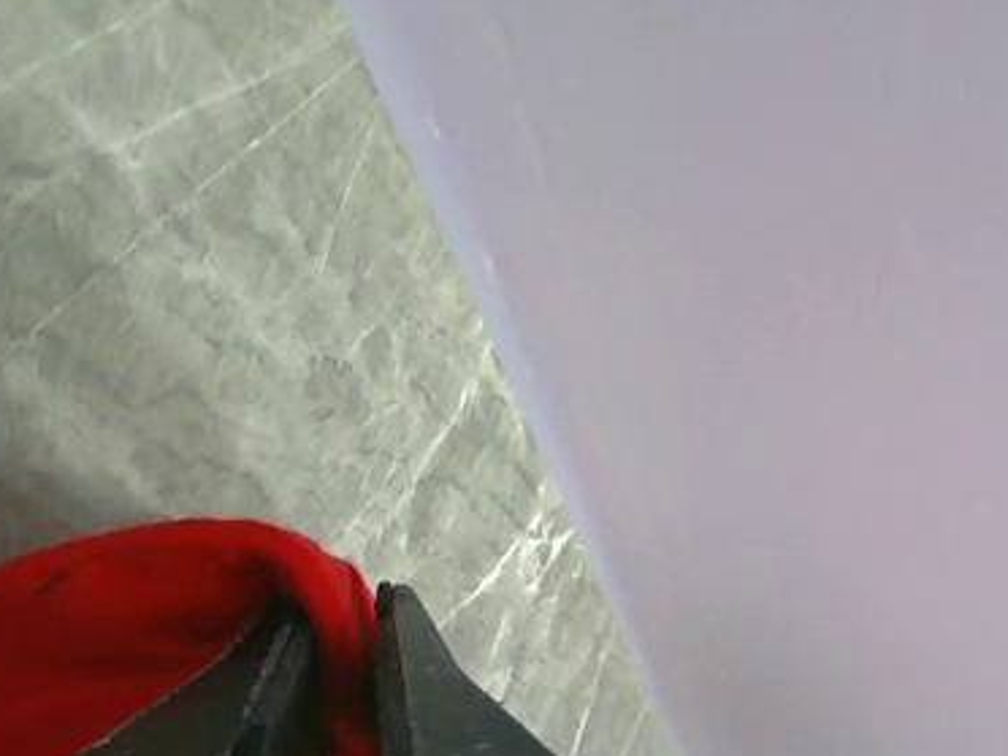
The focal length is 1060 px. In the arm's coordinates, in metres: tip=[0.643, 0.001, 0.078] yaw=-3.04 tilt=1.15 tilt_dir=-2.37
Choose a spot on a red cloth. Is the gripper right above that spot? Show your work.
Red cloth: at (55, 646)
Spot straight below the gripper: (68, 534)
Gap right in the image ≈ -0.026 m
Gap up in the image ≈ -0.003 m
Image right, in the arm's axes = (cos(yaw), sin(yaw)) = (cos(-3.04), sin(-3.04)) = (-0.995, -0.101)
Image up, in the arm's axes = (-sin(yaw), cos(yaw)) = (0.101, -0.995)
Move = gap right × image right + gap up × image up = -0.026 × (-0.995, -0.101) + (-0.003) × (0.101, -0.995) = (0.026, 0.006) m
New position = tip + move = (0.643, 0.001) + (0.026, 0.006) = (0.669, 0.007) m
Length of the move = √(0.026² + 0.006²) = 0.027 m
Lined up (within 0.02 m)? 0.027 ≥ 0.02, so no
